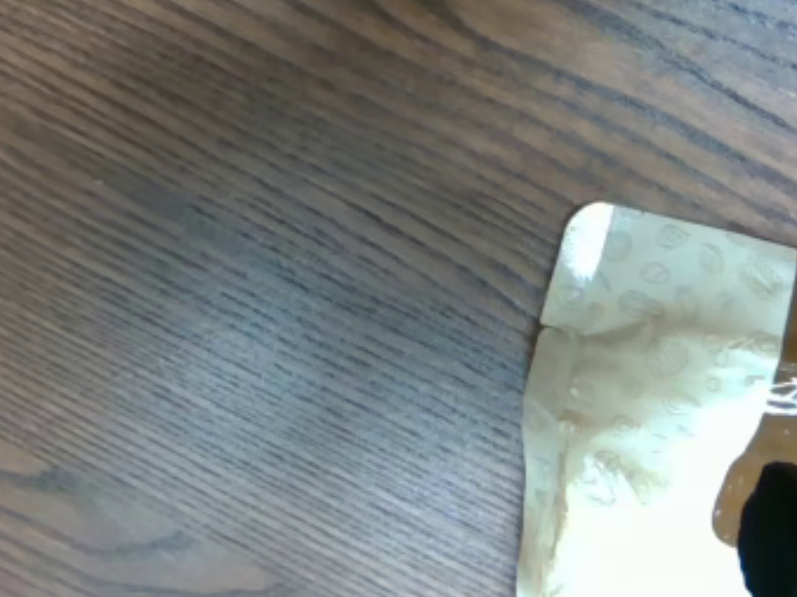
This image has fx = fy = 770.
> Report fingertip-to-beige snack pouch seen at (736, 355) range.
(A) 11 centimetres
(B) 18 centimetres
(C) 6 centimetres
A
